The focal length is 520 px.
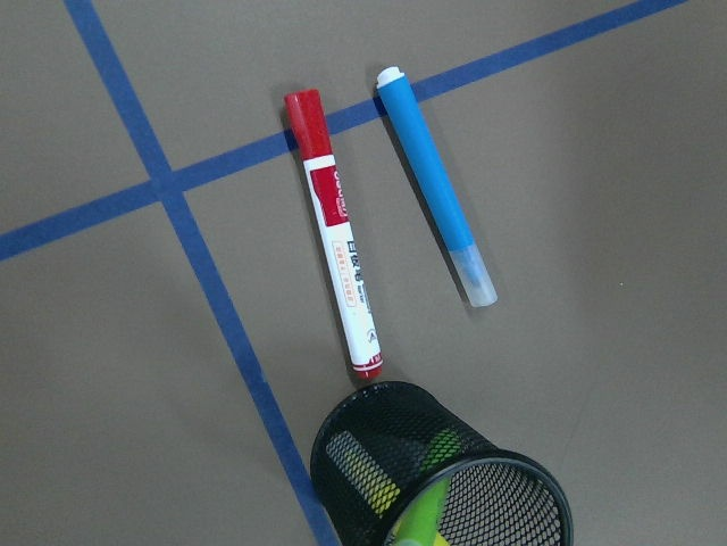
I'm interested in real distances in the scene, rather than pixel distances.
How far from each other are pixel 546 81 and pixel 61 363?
0.286m

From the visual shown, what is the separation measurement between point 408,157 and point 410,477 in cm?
15.1

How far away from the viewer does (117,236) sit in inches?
9.10

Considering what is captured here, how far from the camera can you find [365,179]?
26.7cm

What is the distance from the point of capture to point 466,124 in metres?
0.282

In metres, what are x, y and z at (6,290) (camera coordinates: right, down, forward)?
(-0.150, 0.008, 0.219)

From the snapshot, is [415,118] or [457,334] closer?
[415,118]

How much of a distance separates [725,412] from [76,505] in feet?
1.357

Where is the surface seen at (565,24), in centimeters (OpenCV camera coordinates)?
(11.4, -13.9, 29.5)

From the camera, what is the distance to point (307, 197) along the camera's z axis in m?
0.258

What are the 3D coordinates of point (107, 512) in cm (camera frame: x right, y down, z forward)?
(-11.9, 11.2, 24.3)

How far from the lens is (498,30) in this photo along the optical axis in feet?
0.925

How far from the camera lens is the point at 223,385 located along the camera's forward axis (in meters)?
0.254

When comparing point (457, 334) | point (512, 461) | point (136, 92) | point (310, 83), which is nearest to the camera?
point (512, 461)

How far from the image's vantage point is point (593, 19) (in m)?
0.301

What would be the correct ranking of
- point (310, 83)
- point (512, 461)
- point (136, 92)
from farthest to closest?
point (310, 83)
point (136, 92)
point (512, 461)

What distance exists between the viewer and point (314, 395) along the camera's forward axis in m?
0.270

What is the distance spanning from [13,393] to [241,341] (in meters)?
0.098

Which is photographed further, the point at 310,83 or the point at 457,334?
the point at 457,334

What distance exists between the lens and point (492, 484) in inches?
9.83

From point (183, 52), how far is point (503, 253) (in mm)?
193

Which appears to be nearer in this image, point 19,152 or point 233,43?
point 19,152

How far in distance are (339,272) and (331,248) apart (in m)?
0.012
